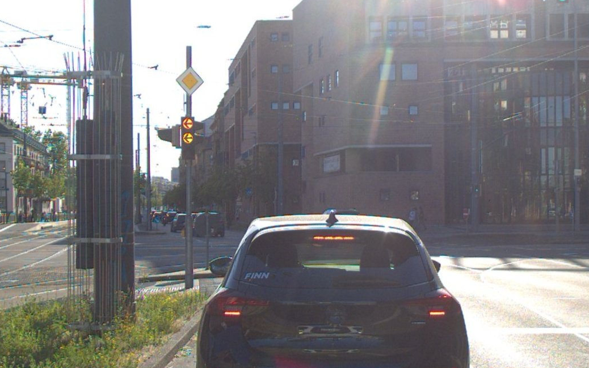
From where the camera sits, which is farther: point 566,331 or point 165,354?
point 566,331

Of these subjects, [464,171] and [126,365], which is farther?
[464,171]

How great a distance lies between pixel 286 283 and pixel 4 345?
5263mm

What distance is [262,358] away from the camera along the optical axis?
5.26 m

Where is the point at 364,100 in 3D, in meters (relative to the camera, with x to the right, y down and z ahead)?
(5.69, -6.53, 74.76)

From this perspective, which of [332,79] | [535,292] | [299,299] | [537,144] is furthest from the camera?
[332,79]

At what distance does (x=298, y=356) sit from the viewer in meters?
5.14

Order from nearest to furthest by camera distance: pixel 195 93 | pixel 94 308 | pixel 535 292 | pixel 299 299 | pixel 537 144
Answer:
pixel 299 299 → pixel 94 308 → pixel 535 292 → pixel 195 93 → pixel 537 144

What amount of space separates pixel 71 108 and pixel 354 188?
212ft

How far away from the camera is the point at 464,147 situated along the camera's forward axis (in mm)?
73862

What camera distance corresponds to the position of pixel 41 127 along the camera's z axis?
39.4 meters

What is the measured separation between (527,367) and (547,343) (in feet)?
5.38

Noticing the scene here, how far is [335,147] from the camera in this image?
79.4 meters

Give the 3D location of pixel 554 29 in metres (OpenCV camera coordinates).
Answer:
(22.52, -12.79, 78.37)

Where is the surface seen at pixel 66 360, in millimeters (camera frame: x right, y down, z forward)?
(-2157, 1596, 8804)

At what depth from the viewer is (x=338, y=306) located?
17.1 feet

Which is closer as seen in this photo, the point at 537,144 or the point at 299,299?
the point at 299,299

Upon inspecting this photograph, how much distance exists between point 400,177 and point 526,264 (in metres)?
49.2

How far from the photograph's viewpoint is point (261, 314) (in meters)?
5.46

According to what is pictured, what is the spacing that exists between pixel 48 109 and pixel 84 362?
32.0m

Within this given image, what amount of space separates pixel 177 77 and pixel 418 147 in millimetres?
58708

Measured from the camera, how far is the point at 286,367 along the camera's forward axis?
209 inches

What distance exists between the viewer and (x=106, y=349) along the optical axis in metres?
8.59
